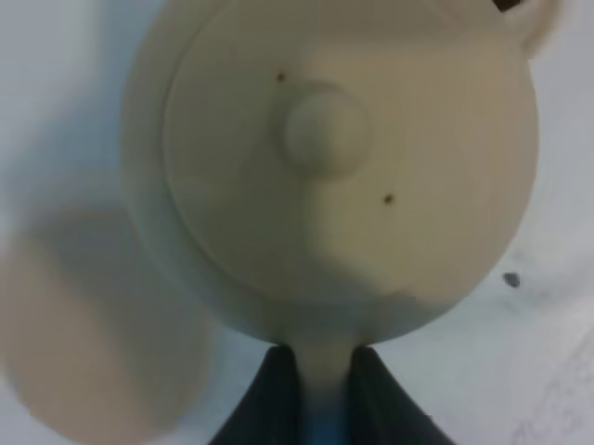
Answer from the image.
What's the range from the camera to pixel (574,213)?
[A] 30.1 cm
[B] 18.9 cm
B
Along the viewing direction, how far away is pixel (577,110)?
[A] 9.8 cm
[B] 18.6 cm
B
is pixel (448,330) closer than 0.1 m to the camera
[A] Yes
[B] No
B
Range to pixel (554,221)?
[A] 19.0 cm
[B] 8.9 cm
A
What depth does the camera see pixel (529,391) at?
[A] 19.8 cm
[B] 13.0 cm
A
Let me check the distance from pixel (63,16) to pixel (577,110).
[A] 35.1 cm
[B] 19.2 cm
B
